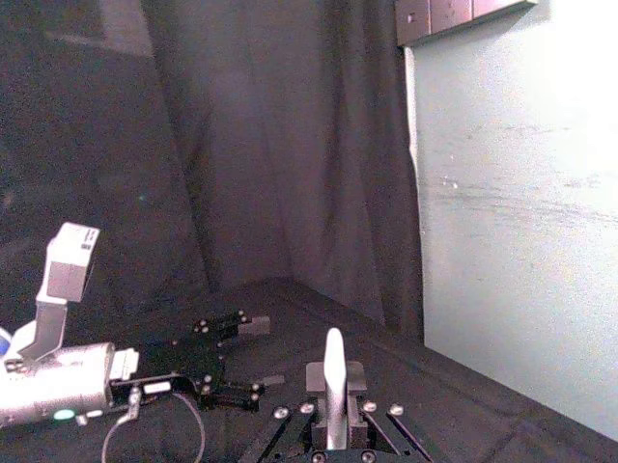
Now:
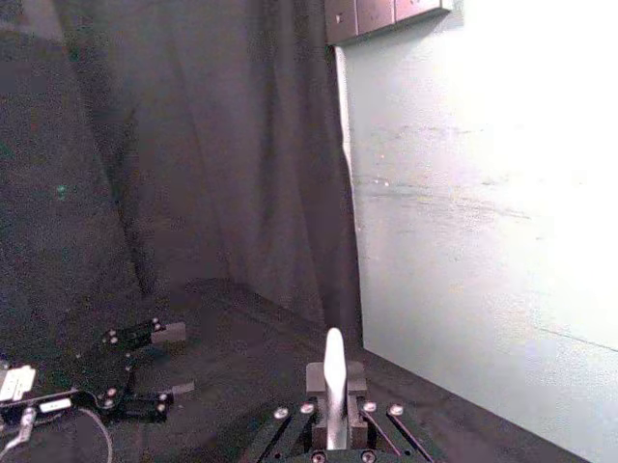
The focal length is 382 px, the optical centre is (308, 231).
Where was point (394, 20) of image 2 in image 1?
[471, 17]
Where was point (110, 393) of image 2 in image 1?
[207, 379]
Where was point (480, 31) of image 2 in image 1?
[569, 23]
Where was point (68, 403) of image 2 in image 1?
[168, 387]
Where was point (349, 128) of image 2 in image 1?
[416, 130]
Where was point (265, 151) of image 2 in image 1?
[331, 153]
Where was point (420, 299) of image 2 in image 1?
[489, 306]
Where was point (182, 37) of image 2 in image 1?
[256, 41]
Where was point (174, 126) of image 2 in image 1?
[245, 128]
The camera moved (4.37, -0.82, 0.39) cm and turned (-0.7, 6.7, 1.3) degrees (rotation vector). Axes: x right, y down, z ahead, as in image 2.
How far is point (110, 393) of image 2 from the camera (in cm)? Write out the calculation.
In image 1: (207, 379)
Lens distortion: small
With the camera's turn undone = (207, 379) rotated by (0.7, -6.7, -1.3) degrees = (162, 382)
Parallax in x = 162 - 110 = 52 px
Pixels from centre = 162 - 308 = -146 px
Depth = (focal length × move right - pixels from centre × move ahead) / parallax = (382 × 4.37 - (-146) × 0.39) / 52 = (1669.34 - (-56.94)) / 52 = 1726.28 / 52 = 33.2 cm
